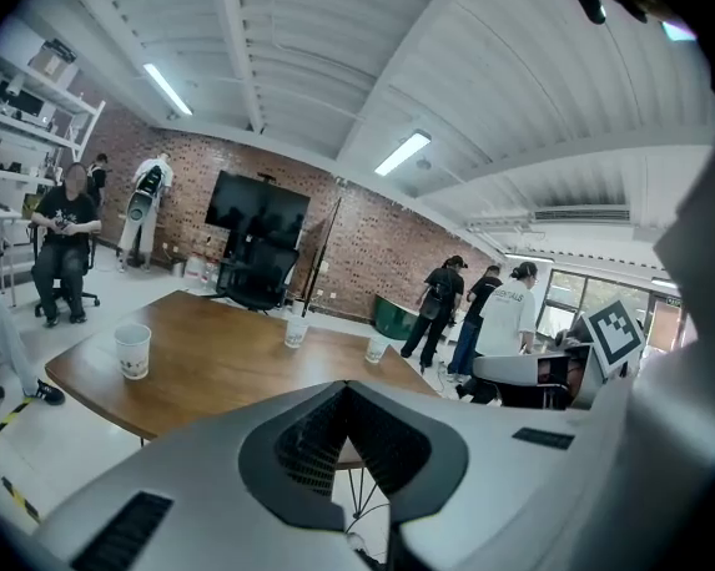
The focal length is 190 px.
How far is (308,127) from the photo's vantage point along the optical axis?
2.392 m

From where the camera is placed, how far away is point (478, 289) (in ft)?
7.750

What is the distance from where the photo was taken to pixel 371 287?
3.635 metres

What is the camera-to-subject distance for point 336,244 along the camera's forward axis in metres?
3.254

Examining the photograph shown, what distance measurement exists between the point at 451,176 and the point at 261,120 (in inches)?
126.82

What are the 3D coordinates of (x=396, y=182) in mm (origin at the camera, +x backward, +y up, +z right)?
(-3357, 1991, 765)

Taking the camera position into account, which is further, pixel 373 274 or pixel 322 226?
pixel 373 274

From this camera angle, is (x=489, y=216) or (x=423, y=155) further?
(x=489, y=216)

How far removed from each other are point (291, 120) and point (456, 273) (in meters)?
3.403

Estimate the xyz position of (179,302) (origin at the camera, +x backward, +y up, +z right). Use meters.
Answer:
(-0.512, -0.063, -0.634)

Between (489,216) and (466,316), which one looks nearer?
(466,316)

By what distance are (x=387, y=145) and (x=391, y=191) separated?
3.318 feet

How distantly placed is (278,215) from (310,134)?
1.716 m

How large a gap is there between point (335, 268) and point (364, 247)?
684 millimetres

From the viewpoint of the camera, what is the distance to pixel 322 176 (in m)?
2.934

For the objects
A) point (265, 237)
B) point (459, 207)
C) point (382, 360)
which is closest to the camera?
point (382, 360)

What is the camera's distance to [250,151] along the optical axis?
243.9 cm

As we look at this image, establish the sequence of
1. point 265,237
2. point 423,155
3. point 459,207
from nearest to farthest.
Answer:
point 265,237, point 423,155, point 459,207

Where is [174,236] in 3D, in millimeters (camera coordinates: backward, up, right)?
(-2274, 817, -3024)

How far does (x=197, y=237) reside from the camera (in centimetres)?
215.2

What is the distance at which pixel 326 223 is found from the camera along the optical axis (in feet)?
9.507

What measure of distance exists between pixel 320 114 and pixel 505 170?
8.315 ft

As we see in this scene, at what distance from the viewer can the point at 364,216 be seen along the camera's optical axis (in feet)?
10.920
